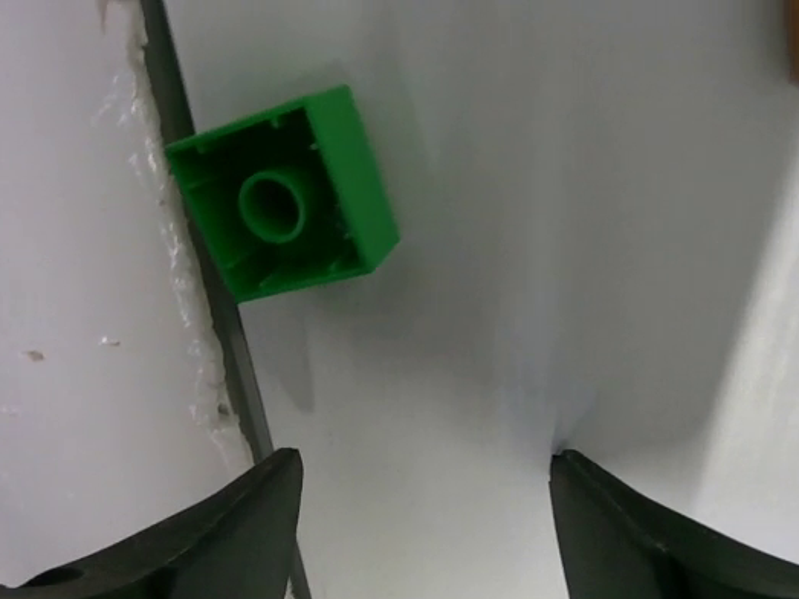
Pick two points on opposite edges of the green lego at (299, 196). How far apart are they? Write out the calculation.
Physical size ≈ 3.6 cm
Edge pixels: (201, 231), (377, 170)
Apparent size = √((377 - 201)² + (231 - 170)²) = 186 px
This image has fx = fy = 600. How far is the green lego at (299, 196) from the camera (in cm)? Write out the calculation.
Depth = focal length × physical size / apparent size = 600 × 3.6 / 186 = 11.6 cm
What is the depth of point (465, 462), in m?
0.158
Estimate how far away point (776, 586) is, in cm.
6.4
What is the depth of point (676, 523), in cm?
9.4
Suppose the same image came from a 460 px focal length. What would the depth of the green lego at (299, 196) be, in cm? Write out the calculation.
Depth = focal length × physical size / apparent size = 460 × 3.6 / 186 = 8.9 cm
